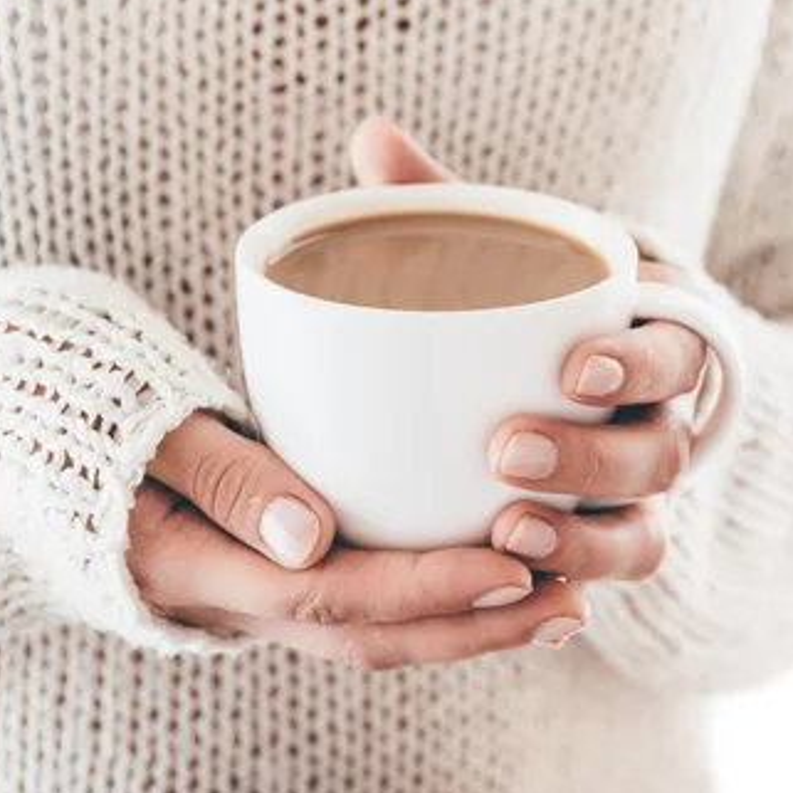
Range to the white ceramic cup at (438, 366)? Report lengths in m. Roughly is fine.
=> 0.57 m.
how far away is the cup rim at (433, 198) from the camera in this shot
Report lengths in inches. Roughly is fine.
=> 25 in.
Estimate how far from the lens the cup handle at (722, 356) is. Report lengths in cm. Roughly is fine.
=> 63 cm.
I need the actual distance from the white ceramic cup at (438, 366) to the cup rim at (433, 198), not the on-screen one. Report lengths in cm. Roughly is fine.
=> 8 cm.
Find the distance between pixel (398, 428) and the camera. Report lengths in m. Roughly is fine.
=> 0.59 m.
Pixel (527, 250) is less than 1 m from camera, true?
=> Yes.
